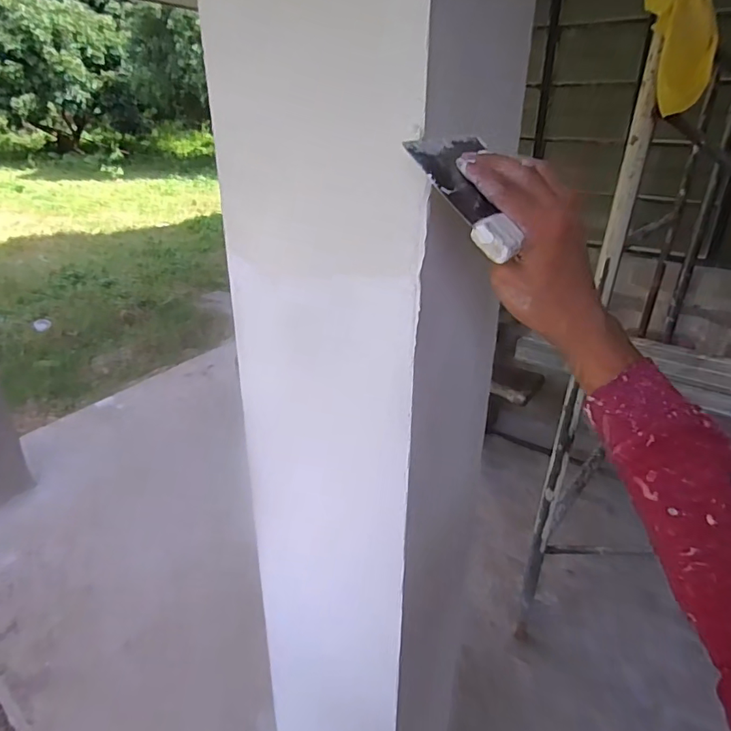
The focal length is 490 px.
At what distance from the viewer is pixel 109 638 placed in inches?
61.32

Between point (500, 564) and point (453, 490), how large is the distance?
4.345 ft

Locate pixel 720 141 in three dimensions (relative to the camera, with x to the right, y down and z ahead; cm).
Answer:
(119.9, -75.9, 160.4)

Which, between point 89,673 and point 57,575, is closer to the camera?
point 89,673

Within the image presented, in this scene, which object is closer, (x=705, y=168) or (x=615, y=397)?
(x=615, y=397)

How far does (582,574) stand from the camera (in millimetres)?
1698

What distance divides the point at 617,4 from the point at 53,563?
286.7 cm

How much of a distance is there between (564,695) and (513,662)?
1.137ft

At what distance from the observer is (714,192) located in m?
1.685

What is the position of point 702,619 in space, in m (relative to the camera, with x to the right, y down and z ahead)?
(0.222, 0.165, 0.337)

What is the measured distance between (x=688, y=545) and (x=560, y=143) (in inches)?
79.60

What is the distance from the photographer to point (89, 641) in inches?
61.25

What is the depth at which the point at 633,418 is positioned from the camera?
345mm

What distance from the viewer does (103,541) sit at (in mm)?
1855

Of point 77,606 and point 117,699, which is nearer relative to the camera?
point 117,699

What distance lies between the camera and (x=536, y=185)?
1.154 ft

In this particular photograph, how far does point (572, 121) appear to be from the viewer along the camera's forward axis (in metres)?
1.906

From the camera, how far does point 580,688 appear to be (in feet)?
5.519

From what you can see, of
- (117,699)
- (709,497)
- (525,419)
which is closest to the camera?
(709,497)

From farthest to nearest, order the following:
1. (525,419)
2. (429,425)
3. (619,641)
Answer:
(525,419) → (619,641) → (429,425)

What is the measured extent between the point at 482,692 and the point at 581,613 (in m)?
0.443

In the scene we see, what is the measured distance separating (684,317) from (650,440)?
6.373 ft

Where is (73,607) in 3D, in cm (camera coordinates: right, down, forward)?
(-93.8, 77.1, 165.1)
